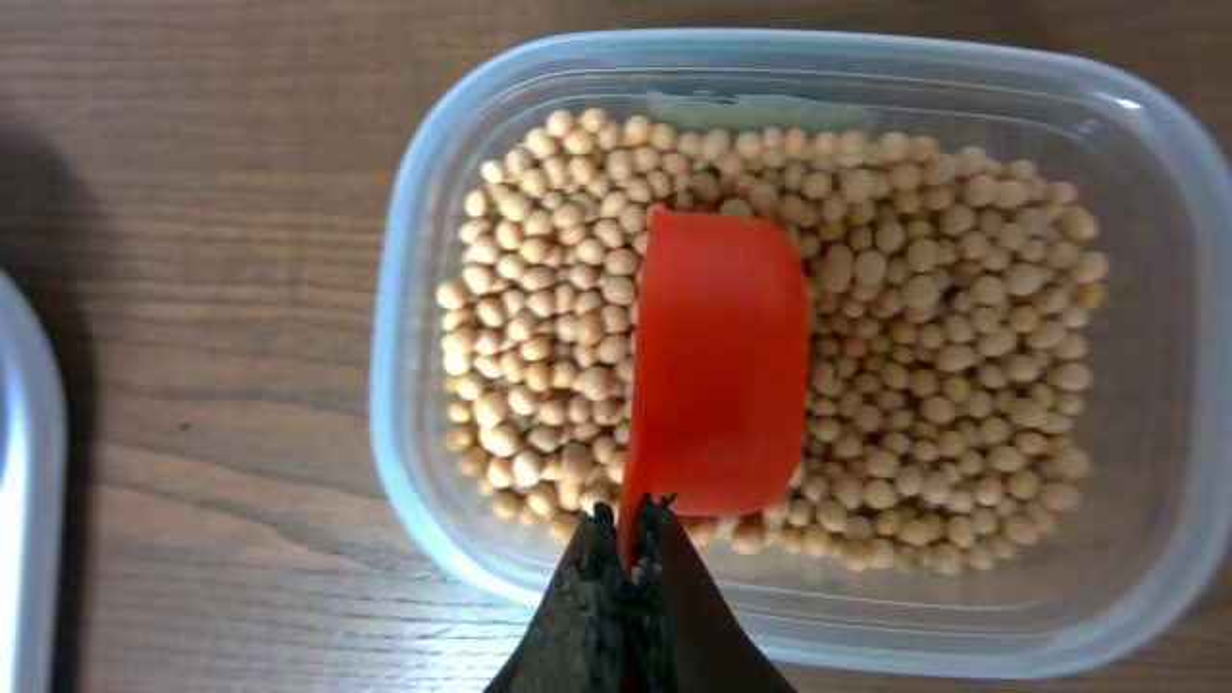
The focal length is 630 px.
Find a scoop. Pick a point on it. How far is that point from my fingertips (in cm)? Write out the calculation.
Where the fingertips would meet: pixel (608, 572), depth ≈ 9.5 cm
Scoop: pixel (720, 349), depth ≈ 11.2 cm
Ahead = object depth − fingertip depth = 11.2 − 9.5 = 1.7 cm
Right of the fingertips ≈ 2.0 cm
Down from the fingertips ≈ -3.4 cm
Distance = √(ahead² + right² + down²) = √(1.7² + 2.0² + (-3.4)²) = 4.3 cm
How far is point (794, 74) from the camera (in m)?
0.122
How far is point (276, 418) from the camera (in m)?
0.204
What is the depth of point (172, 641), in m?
0.206
